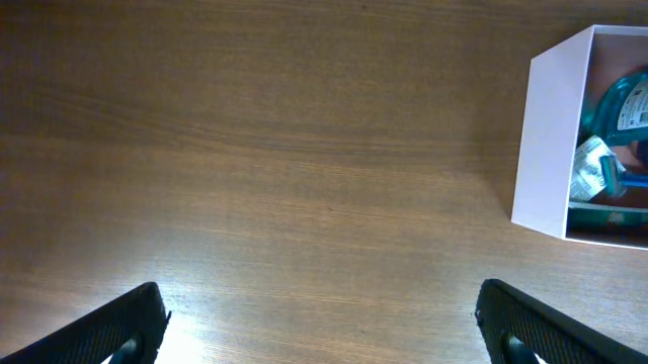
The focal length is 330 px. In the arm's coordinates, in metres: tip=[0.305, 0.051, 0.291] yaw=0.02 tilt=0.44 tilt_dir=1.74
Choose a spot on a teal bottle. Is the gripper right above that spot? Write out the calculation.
Teal bottle: at (615, 120)
Spot straight below the gripper: (342, 205)
Gap right in the picture ≈ 0.283 m
Gap up in the picture ≈ 0.095 m
Picture right, in the arm's axes = (cos(yaw), sin(yaw)) = (cos(0.02), sin(0.02)) = (1.000, 0.020)
Picture up, in the arm's axes = (-sin(yaw), cos(yaw)) = (-0.020, 1.000)
Move = gap right * picture right + gap up * picture up = 0.283 * (1.000, 0.020) + 0.095 * (-0.020, 1.000) = (0.281, 0.101) m
Target = tip + move = (0.305, 0.051) + (0.281, 0.101) = (0.586, 0.152) m
Distance to move = sqrt(0.281^2 + 0.101^2) = 0.299 m
Lined up (within 0.02 m)? 0.299 >= 0.02, so no
